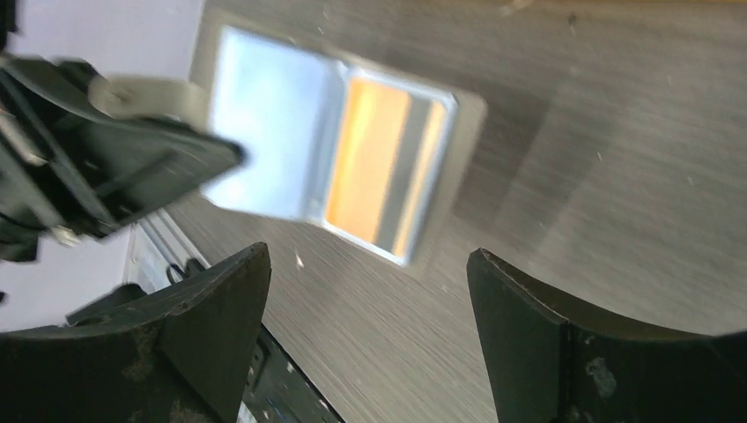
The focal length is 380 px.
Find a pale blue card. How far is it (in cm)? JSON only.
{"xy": [265, 142], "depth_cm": 21.4}
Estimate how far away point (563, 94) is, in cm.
23.2
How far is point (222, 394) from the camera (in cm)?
10.4
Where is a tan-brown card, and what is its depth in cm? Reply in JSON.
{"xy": [366, 162], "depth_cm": 20.7}
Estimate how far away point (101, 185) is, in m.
0.21
